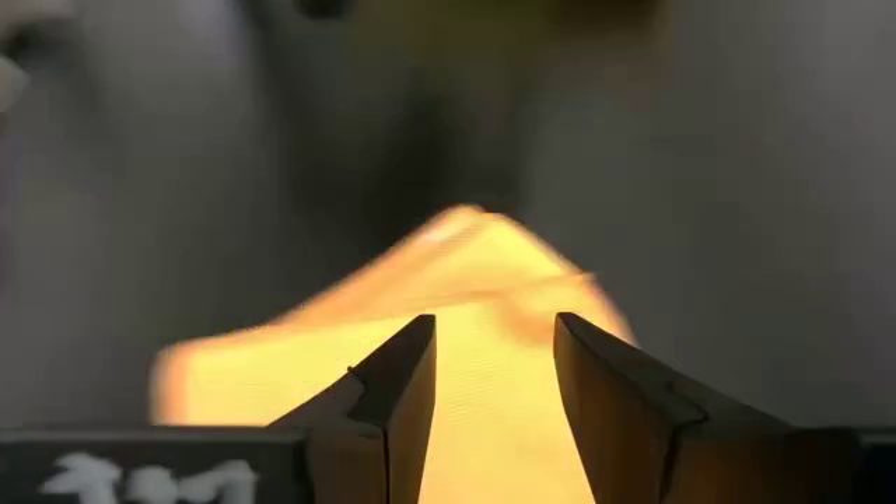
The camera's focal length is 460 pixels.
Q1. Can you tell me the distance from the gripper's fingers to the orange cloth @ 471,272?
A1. 8.1 centimetres

